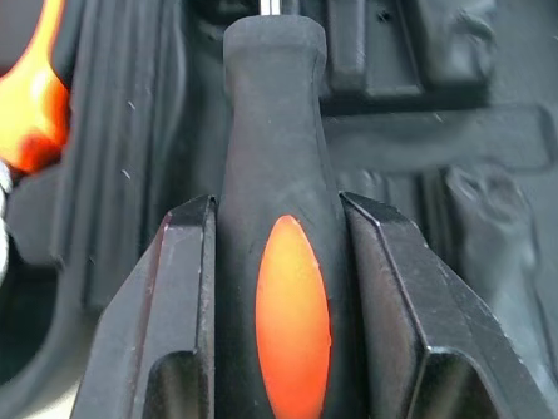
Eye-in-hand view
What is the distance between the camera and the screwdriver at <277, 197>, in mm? 79 mm.
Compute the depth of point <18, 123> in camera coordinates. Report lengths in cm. 11.7 cm.
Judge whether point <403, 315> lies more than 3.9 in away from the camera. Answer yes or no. No
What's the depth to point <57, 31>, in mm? The depth is 124 mm.
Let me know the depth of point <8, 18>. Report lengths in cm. 13.4 cm, roughly.
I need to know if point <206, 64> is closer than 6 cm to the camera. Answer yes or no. No
